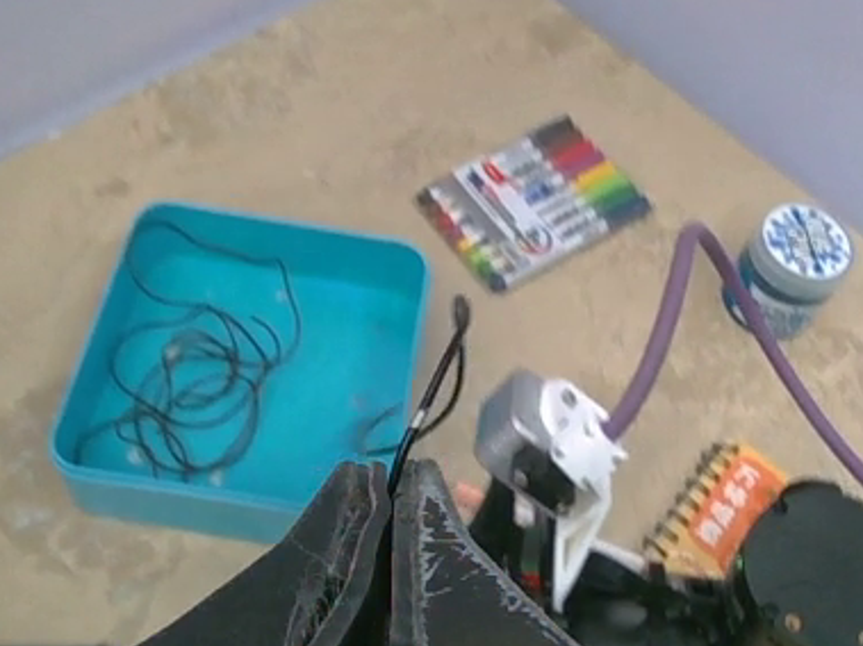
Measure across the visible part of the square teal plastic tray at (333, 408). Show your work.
Physical size ≈ 19.8 cm
Edge pixels: (211, 534), (265, 220)
Size in the image = √((265 - 211)² + (534 - 220)²) = 319 px
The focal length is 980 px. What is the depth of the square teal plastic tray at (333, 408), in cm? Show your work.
Depth = focal length × physical size / size in the image = 980 × 19.8 / 319 = 60.8 cm
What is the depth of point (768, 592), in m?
0.306
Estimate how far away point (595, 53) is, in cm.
80.6
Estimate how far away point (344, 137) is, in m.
0.724
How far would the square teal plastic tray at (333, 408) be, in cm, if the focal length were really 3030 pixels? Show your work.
Depth = focal length × physical size / size in the image = 3030 × 19.8 / 319 = 188.1 cm
